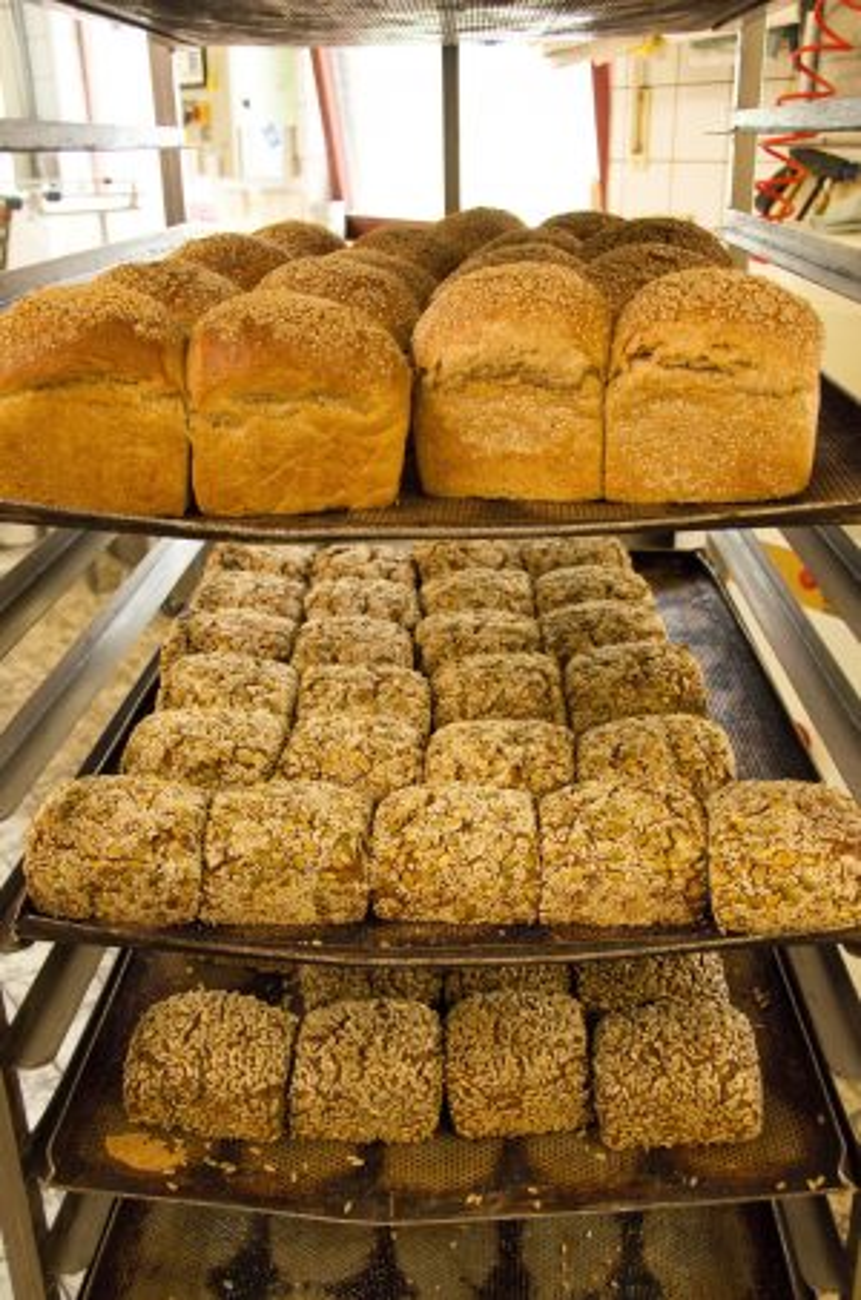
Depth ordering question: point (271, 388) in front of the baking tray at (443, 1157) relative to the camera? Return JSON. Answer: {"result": true}
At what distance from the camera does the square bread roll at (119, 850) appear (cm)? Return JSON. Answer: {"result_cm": 100.1}
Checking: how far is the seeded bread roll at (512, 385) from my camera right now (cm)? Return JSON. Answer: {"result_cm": 94.4}
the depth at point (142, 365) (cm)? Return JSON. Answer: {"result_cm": 93.0}
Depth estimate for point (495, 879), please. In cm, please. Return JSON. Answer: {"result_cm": 99.0}
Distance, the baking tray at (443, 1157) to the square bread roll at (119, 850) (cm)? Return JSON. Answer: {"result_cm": 27.4}
